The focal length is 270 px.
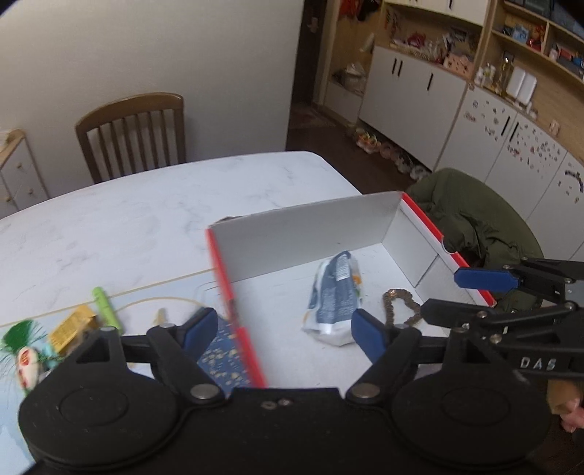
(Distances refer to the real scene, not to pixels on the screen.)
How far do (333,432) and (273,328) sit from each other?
28.6 cm

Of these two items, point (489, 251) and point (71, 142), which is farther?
point (71, 142)

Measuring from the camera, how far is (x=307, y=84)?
2720mm

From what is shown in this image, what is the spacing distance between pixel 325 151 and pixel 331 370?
217.7 centimetres

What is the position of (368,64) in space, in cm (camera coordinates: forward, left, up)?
(210.8, -78.9, 178.3)

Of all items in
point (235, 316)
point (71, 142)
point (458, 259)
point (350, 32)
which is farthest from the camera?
point (350, 32)

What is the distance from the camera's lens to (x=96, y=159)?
88.7 cm

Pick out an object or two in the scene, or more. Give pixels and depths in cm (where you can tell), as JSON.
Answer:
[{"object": "yellow packet", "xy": [73, 329], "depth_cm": 25.0}, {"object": "shallow white box", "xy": [307, 234], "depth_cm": 35.7}, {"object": "brownish beaded bracelet", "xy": [400, 309]}, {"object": "marbled bench", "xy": [146, 205], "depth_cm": 45.1}, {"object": "crinkled blue-and-white packet", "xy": [334, 292], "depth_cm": 32.3}, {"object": "green-tufted toy", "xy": [24, 347]}]

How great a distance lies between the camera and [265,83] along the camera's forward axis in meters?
1.106

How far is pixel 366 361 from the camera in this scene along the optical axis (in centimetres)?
30.6

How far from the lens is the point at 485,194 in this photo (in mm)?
595

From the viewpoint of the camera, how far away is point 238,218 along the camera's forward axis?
0.292 metres

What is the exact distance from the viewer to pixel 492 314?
121 millimetres

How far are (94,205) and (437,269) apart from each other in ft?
2.002

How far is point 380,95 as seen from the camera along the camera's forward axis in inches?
80.98

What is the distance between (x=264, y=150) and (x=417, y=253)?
47.20 inches

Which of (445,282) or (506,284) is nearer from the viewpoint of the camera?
(506,284)

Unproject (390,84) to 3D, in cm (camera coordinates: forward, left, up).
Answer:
(190.4, -88.7, 141.2)
